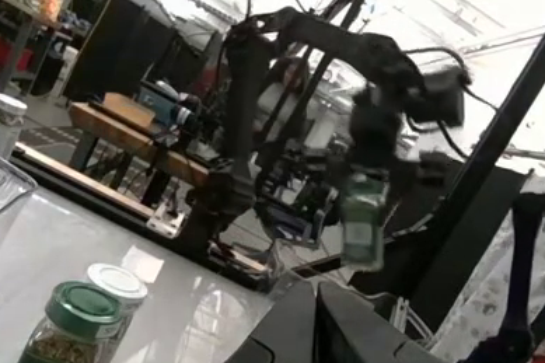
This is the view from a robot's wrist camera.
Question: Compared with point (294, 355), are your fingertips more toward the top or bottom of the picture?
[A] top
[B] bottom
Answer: [A]

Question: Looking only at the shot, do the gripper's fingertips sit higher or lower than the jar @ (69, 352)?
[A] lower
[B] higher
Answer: [B]

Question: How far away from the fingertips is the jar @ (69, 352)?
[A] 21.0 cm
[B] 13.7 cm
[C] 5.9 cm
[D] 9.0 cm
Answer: [A]

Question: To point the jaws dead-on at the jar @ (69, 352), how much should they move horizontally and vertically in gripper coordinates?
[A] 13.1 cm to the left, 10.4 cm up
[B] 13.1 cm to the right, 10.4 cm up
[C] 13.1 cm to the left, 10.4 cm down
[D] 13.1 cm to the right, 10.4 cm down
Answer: [C]

